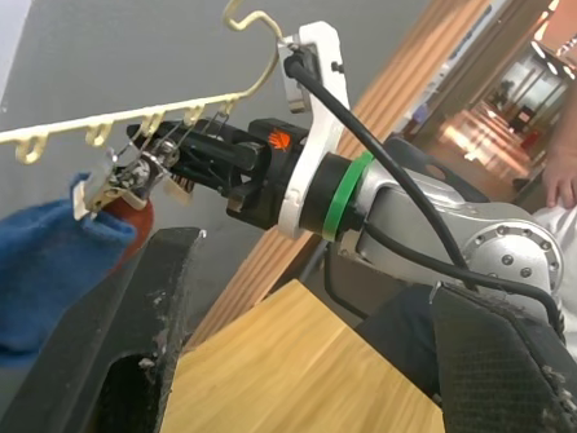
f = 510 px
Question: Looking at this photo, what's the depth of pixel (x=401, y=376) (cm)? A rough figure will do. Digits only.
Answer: 61

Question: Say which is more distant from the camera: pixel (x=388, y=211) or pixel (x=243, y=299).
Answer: pixel (x=243, y=299)

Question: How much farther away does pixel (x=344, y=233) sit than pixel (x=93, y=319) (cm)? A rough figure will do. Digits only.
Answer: 21

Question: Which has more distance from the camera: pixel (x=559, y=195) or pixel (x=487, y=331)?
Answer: pixel (x=559, y=195)

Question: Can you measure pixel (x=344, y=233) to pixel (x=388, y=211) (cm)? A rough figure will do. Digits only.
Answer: 3

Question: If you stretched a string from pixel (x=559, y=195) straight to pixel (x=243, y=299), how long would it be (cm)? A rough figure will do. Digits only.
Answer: 58

